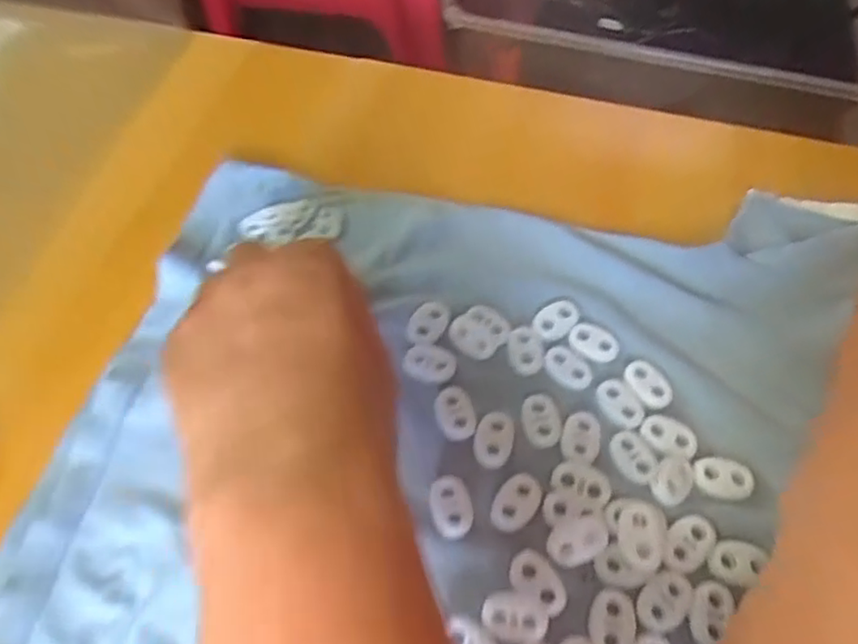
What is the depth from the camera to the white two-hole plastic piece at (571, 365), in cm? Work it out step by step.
Edge pixels: (546, 353), (589, 384)
Physical size across the view ≈ 2.3 cm
Size in the image = √((589 - 546)² + (384 - 353)²) = 53 px
Focal length ≈ 630 px
Distance from the camera = focal length · physical size / size in the image = 630 · 2.3 / 53 = 27.3 cm
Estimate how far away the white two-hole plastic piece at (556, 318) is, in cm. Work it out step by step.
Edge pixels: (539, 335), (573, 302)
Physical size across the view ≈ 2.1 cm
Size in the image = √((573 - 539)² + (335 - 302)²) = 47 px
Distance from the camera = focal length · physical size / size in the image = 630 · 2.1 / 47 = 28.1 cm
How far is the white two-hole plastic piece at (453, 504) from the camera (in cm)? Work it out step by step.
Edge pixels: (443, 476), (459, 538)
Physical size across the view ≈ 2.5 cm
Size in the image = √((459 - 443)² + (538 - 476)²) = 64 px
Distance from the camera = focal length · physical size / size in the image = 630 · 2.5 / 64 = 24.6 cm
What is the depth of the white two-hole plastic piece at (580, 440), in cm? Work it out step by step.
Edge pixels: (584, 411), (584, 463)
Physical size across the view ≈ 2.1 cm
Size in the image = 463 - 411 = 52 px
Distance from the camera = focal length · physical size / size in the image = 630 · 2.1 / 52 = 25.4 cm
